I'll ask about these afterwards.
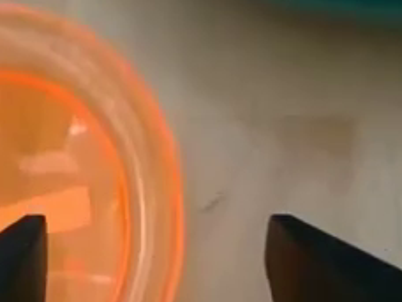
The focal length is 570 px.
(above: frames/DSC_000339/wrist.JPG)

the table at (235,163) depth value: 6.4 in
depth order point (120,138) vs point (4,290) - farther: point (120,138)
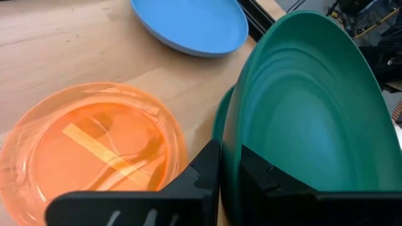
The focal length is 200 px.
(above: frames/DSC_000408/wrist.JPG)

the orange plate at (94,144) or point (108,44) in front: the orange plate at (94,144)
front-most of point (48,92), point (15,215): point (15,215)
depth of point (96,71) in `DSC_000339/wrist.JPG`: 6.9 in
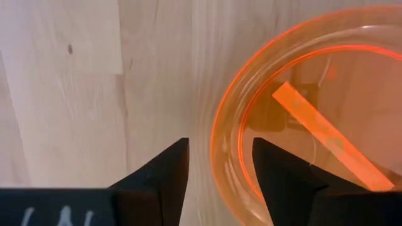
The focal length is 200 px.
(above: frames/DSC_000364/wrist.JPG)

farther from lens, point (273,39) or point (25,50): point (25,50)
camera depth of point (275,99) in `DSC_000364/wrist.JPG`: 5.1 in
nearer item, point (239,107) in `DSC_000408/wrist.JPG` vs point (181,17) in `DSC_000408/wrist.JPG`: point (239,107) in `DSC_000408/wrist.JPG`
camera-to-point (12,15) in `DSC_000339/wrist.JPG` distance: 7.5 in
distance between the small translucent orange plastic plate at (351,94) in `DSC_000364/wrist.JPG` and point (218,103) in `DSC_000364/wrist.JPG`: 3.2 in
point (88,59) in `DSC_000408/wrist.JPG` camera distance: 9.4 in
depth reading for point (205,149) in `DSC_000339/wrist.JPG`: 6.5 in
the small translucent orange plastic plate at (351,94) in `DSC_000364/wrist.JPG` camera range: 4.8 in
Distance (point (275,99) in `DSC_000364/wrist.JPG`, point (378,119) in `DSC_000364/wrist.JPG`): 2.5 in
